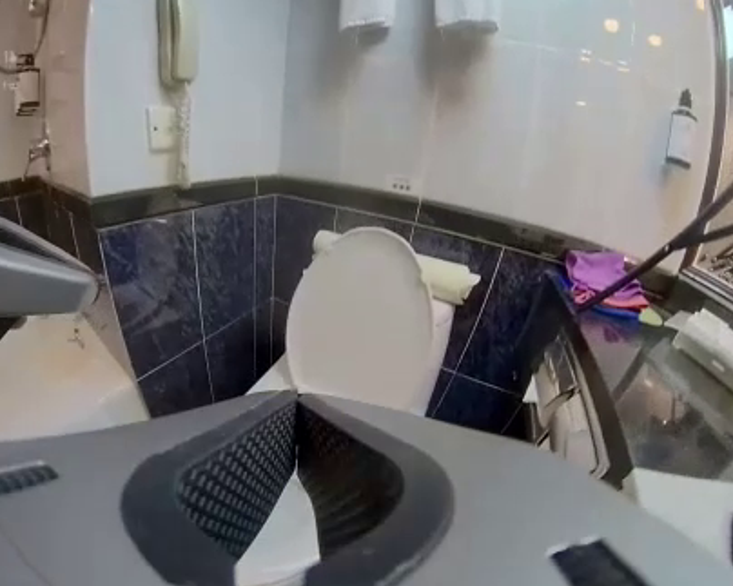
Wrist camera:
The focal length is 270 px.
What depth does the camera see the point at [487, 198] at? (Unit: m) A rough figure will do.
About 0.63 m.
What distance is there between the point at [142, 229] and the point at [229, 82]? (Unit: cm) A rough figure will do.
About 42 cm.
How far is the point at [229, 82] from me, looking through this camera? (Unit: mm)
About 491 mm.
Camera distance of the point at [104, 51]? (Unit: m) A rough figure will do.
About 0.22 m.
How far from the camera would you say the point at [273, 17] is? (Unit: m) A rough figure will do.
About 0.51 m.
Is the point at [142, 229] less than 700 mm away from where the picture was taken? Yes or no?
Yes.
